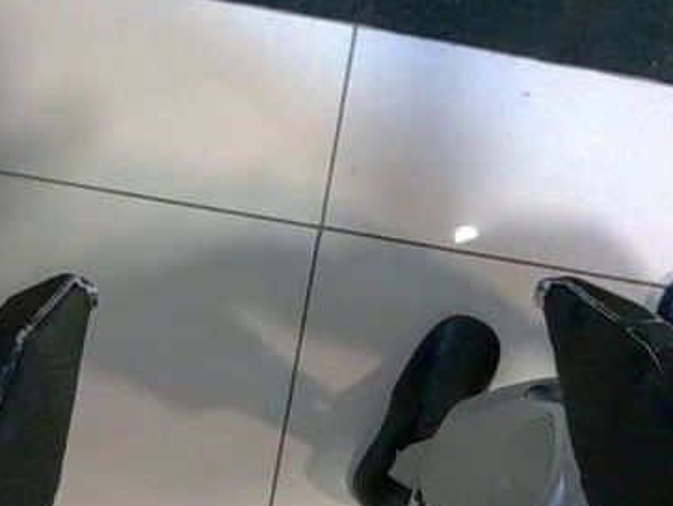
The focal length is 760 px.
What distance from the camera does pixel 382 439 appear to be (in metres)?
0.669

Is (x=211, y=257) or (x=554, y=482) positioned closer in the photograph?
(x=554, y=482)

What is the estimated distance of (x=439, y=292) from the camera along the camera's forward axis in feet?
2.256

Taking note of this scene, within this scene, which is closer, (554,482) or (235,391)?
(554,482)

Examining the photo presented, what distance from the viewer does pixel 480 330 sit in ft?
2.213

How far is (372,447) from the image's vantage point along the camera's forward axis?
2.234 ft

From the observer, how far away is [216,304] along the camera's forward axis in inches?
26.54

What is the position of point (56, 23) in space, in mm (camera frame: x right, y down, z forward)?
(-246, -201, 629)

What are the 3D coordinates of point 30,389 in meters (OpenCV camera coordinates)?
(-0.034, 0.015, 0.082)

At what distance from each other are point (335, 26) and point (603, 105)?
0.247 meters

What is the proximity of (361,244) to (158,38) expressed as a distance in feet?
0.837

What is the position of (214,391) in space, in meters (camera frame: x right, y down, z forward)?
(-0.112, 0.126, 0.682)

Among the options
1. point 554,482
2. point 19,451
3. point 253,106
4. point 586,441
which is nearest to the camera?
point 19,451

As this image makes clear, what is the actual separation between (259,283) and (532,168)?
264 mm

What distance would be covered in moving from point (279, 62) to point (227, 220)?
14.7cm

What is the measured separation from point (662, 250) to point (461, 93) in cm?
22.9

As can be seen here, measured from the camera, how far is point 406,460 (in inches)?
24.97

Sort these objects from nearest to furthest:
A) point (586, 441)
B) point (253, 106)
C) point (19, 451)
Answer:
point (19, 451)
point (586, 441)
point (253, 106)

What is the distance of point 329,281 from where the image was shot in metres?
0.679

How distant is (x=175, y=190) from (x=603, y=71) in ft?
1.286

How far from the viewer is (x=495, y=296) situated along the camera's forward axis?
692 millimetres

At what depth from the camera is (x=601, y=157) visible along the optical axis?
2.250 ft
